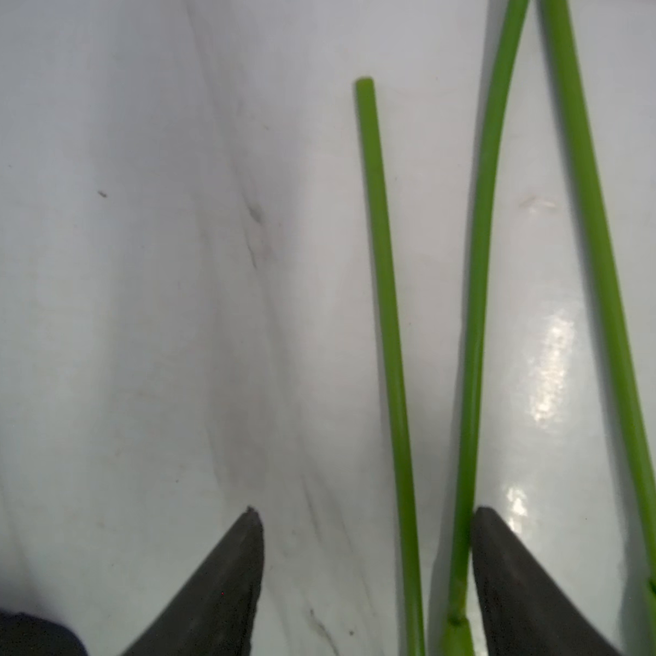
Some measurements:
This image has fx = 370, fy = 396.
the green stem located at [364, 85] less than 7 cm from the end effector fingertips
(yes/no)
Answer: no
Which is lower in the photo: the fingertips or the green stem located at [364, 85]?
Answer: the fingertips
